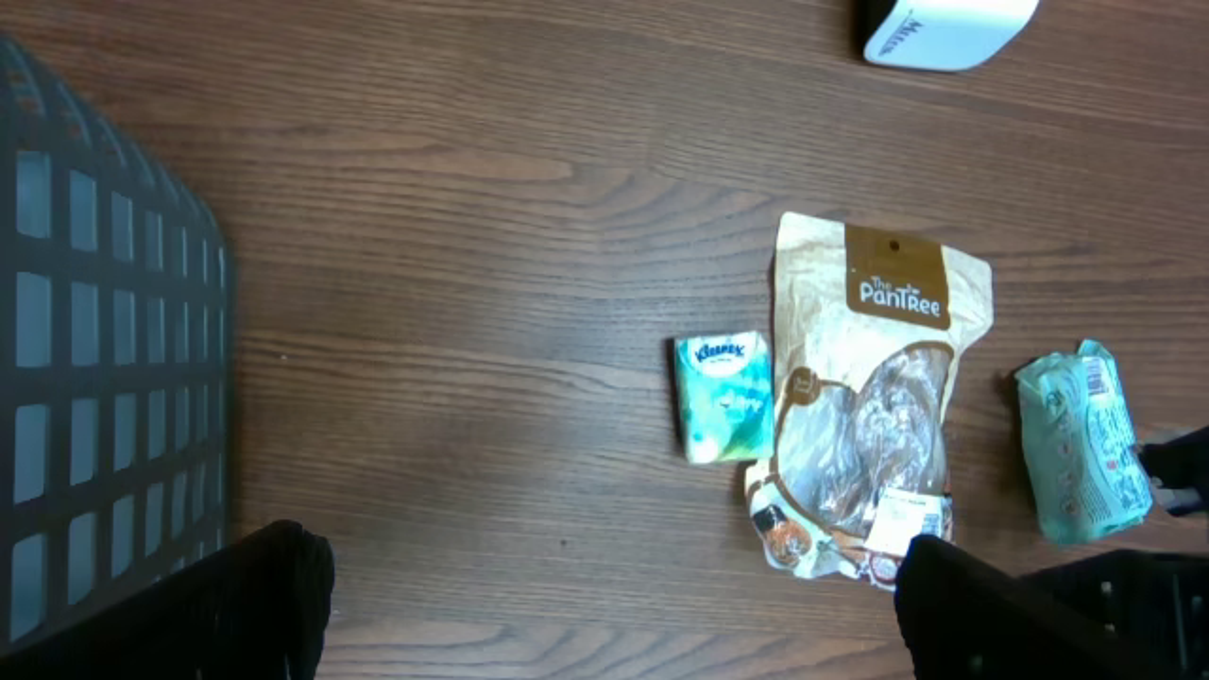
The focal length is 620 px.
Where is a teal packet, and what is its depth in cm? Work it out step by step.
Pixel: (1077, 427)
Edges: (1052, 353), (1103, 535)
Size in pixels = √((1103 − 1052)² + (535 − 353)²) = 189 px
Real size ≈ 11.7 cm
Distance from the camera = focal length × real size ÷ size in pixels = 620 × 11.7 ÷ 189 = 38.4 cm
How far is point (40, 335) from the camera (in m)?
0.174
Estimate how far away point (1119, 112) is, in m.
0.442
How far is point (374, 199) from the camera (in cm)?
36.6
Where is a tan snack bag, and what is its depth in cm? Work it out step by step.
Pixel: (883, 295)
Edges: (846, 573), (891, 232)
Size in pixels = √((891 − 846)² + (573 − 232)²) = 344 px
Real size ≈ 22.0 cm
Distance from the camera = focal length × real size ÷ size in pixels = 620 × 22.0 ÷ 344 = 39.7 cm
